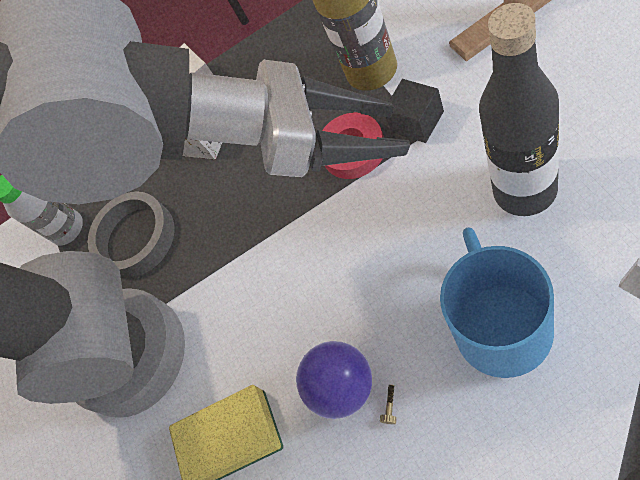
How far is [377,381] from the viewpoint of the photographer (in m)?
0.597

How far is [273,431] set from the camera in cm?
59.1

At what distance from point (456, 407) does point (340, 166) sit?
0.876 feet

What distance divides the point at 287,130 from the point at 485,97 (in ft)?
0.573

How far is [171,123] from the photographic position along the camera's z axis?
1.346 feet

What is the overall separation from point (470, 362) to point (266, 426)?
0.617 ft

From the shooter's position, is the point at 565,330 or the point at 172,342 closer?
the point at 565,330

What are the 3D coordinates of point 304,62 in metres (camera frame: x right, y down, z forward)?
(-0.018, -0.212, 0.782)

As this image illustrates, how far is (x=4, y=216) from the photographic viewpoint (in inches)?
85.23

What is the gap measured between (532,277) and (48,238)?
54.2 centimetres

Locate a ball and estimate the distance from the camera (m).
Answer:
(334,379), 0.543 m

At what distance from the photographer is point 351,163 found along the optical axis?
2.227 ft

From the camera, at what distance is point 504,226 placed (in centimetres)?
62.1

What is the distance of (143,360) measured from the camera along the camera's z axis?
640 mm

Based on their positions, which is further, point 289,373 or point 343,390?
point 289,373

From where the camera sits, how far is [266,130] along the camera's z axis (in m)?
0.440

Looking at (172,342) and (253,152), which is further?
(253,152)

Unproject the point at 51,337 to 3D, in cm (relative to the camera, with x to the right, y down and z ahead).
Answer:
(-22.3, 8.1, 54.5)
